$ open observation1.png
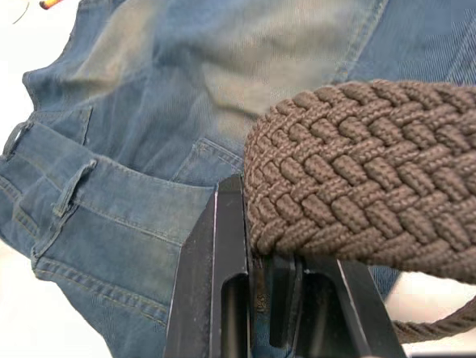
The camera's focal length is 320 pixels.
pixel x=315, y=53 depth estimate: 24 centimeters
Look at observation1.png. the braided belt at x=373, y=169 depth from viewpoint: 6 centimeters
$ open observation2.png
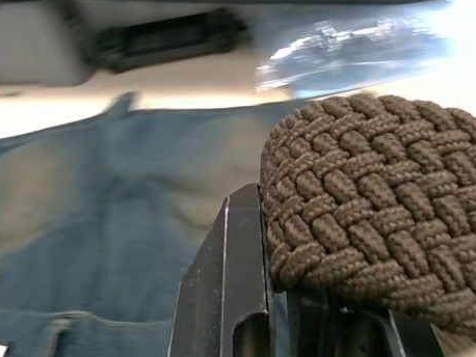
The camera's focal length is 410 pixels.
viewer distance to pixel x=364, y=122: 7 centimeters
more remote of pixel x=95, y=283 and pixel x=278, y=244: Pixel x=95, y=283
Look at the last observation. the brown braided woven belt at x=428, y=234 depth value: 6 centimeters
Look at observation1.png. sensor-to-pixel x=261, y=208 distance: 7 centimeters
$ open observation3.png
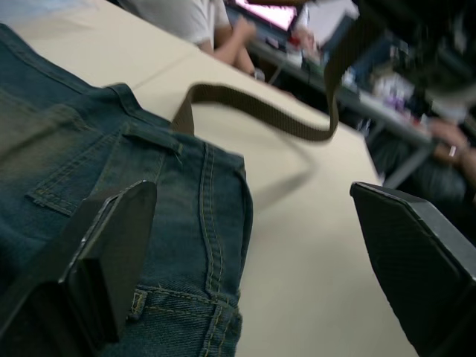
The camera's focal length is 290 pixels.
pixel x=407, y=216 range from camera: 7 centimeters
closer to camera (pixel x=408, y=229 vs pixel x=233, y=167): Pixel x=408, y=229
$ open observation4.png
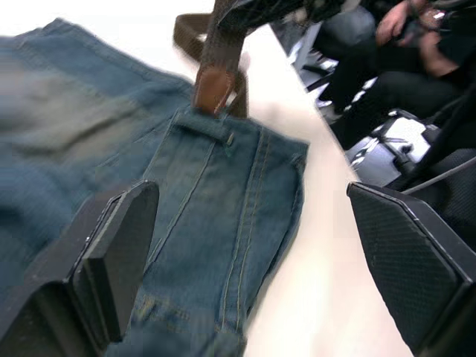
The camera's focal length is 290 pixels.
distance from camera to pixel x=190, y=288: 18 centimeters
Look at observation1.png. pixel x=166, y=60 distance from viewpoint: 28 centimeters
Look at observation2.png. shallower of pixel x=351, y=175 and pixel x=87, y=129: Pixel x=351, y=175
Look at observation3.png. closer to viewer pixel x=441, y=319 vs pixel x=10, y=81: Pixel x=441, y=319
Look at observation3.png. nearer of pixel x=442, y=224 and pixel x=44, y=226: Pixel x=442, y=224
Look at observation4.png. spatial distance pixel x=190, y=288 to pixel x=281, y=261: 7 centimeters
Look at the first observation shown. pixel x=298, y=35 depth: 24 centimeters
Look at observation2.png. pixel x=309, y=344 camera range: 7 centimeters
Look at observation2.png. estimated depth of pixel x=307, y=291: 6 centimeters
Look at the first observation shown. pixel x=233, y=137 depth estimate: 23 centimeters
